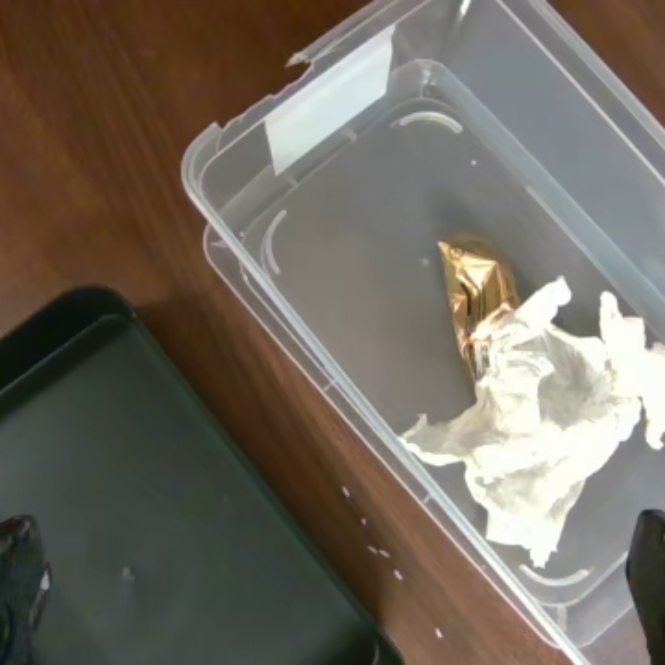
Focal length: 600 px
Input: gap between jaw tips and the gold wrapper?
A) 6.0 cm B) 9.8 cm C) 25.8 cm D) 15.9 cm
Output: C)
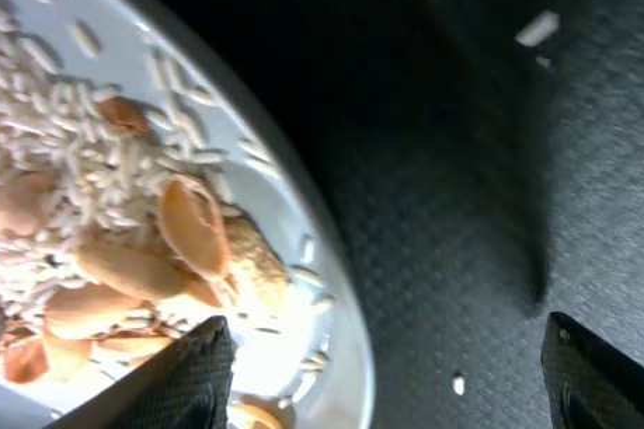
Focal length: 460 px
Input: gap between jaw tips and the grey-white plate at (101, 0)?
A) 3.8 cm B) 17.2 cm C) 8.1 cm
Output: C)
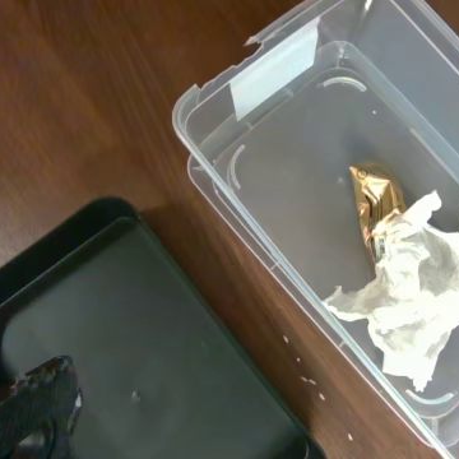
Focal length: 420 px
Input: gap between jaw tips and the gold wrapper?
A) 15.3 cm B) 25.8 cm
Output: B)
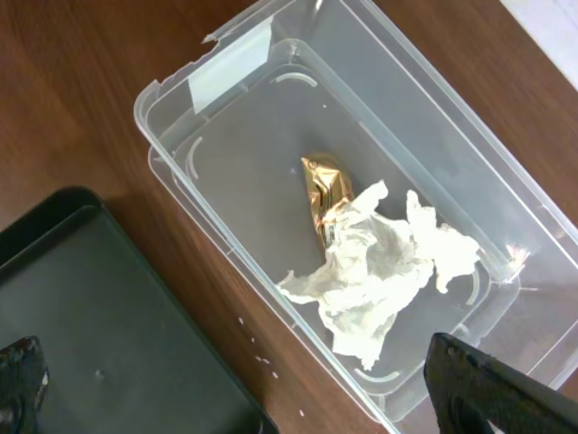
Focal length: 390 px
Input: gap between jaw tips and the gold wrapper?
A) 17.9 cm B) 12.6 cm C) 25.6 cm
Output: C)
